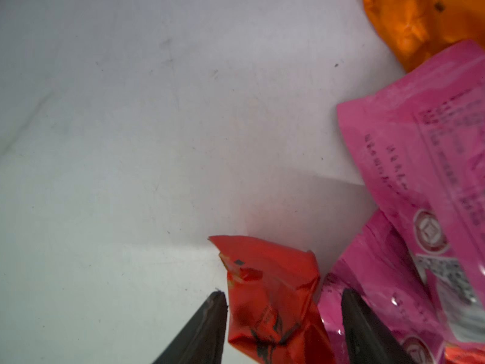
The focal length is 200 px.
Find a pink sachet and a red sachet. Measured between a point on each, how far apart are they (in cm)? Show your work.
Pink sachet: at (424, 133), depth ≈ 7.1 cm
Red sachet: at (277, 331), depth ≈ 8.3 cm
Difference in the image plane ≈ 8.9 cm
Depth difference = 8.3 - 7.1 = 1.2 cm
Straight-line distance = sqrt(difference in the image plane^2 + depth difference^2) = sqrt(8.9^2 + 1.2^2) = 9.0 cm
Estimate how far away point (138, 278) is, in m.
0.128
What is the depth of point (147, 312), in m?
0.134
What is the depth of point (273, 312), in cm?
8.5
